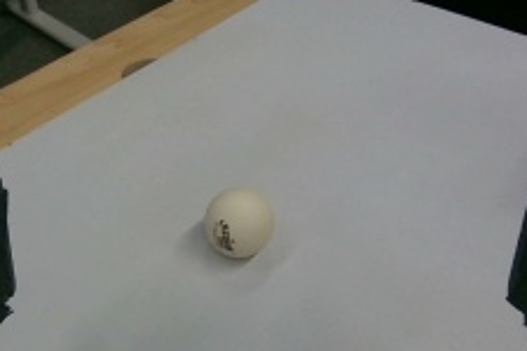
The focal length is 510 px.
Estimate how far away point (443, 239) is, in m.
0.309
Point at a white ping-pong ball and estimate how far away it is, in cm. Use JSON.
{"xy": [240, 221], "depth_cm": 27.6}
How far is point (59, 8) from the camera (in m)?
1.885
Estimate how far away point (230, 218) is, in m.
0.277
